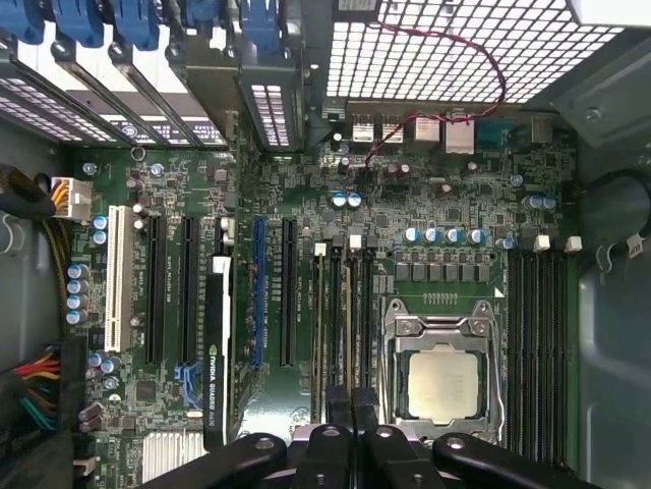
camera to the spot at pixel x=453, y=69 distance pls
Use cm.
18 cm, roughly.

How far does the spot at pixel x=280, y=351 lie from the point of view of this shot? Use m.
I'd say 0.25 m.

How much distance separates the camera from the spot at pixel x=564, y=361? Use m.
Around 0.25 m.

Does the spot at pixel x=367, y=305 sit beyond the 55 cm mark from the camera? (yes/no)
no

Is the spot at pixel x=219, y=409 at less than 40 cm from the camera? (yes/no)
yes

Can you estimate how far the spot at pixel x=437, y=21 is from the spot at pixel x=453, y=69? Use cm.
Around 4 cm, point to point.

